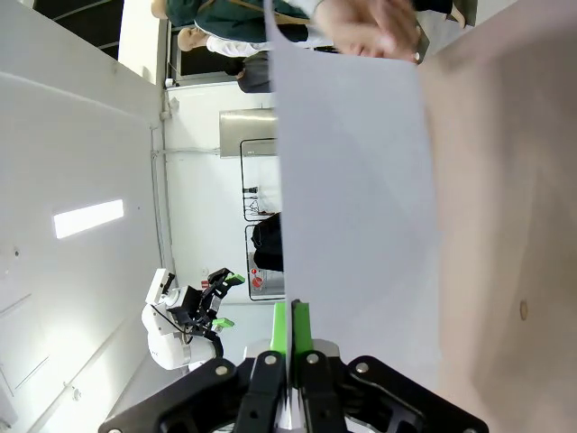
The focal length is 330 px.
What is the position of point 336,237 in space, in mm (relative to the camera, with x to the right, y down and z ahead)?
(23, 6, 163)

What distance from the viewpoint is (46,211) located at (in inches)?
71.58

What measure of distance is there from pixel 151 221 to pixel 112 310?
56.41 inches

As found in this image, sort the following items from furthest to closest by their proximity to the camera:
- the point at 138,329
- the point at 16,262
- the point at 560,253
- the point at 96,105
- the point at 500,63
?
the point at 138,329 → the point at 96,105 → the point at 16,262 → the point at 500,63 → the point at 560,253

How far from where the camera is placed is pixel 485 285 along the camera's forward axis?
26.0 centimetres

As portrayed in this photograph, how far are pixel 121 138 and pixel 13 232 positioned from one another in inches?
71.91

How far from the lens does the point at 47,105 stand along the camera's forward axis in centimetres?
173.1

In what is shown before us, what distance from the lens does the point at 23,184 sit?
1561mm

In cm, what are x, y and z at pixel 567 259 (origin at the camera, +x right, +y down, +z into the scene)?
(18.1, 2.2, 15.7)

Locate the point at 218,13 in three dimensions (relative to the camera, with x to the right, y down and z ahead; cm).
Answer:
(-35.5, -103.1, 131.9)

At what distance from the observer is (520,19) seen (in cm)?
16.2

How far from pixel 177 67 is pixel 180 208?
2047 mm

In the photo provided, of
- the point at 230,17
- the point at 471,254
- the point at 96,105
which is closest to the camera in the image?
the point at 471,254

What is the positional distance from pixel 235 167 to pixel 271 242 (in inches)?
43.49

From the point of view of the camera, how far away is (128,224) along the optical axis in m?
3.202

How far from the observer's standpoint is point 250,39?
1473 millimetres

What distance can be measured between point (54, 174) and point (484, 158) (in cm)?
255.2

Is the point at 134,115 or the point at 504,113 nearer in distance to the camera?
the point at 504,113

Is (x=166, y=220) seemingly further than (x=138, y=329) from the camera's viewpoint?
Yes

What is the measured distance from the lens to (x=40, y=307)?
1.654 metres

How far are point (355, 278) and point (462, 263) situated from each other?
19.4 centimetres

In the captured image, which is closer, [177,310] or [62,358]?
[177,310]

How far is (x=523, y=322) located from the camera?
0.660ft
